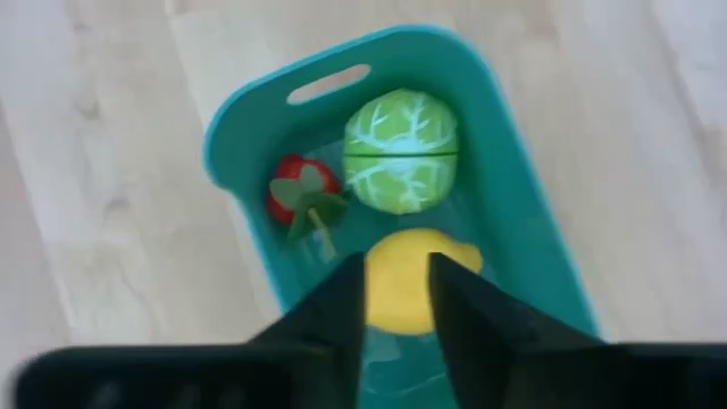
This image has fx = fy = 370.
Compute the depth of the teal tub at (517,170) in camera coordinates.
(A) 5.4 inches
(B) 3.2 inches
A
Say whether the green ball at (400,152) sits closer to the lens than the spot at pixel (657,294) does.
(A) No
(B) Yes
B
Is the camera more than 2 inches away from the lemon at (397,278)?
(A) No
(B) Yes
B
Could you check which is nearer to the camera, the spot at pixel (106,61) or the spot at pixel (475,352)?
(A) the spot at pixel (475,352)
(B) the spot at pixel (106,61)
A
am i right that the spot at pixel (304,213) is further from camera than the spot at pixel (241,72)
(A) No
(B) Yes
A
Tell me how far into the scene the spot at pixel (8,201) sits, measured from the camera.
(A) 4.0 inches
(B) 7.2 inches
B
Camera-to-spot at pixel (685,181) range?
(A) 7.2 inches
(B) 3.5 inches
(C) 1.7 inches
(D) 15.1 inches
A
